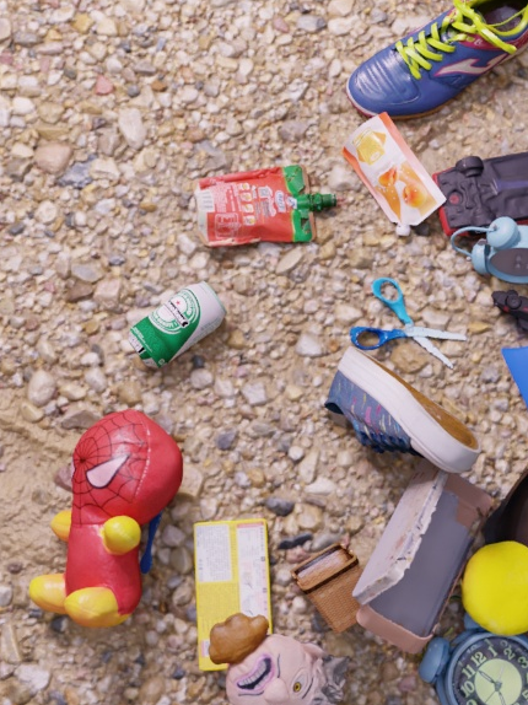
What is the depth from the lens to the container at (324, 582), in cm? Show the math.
Opposite edges: (308, 560), (356, 624)
Physical size across the view: about 8.1 cm
Apparent size = sqrt((356 - 308)^2 + (624 - 560)^2) = 80 px
Focal length: about 1130 px
Distance = focal length * physical size / apparent size = 1130 * 8.1 / 80 = 114.4 cm
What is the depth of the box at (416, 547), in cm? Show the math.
Opposite edges: (459, 475), (381, 639)
Physical size across the view: about 18.0 cm
Apparent size = sqrt((459 - 381)^2 + (639 - 475)^2) = 182 px
Distance = focal length * physical size / apparent size = 1130 * 18.0 / 182 = 111.8 cm
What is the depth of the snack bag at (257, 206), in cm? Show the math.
Opposite edges: (196, 208), (337, 201)
Physical size across the view: about 15.3 cm
Apparent size = sqrt((337 - 196)^2 + (208 - 201)^2) = 141 px
Distance = focal length * physical size / apparent size = 1130 * 15.3 / 141 = 122.6 cm
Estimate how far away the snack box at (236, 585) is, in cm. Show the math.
Opposite edges: (217, 521), (223, 670)
Physical size across the view: about 15.4 cm
Apparent size = sqrt((223 - 217)^2 + (670 - 521)^2) = 149 px
Distance = focal length * physical size / apparent size = 1130 * 15.4 / 149 = 116.8 cm
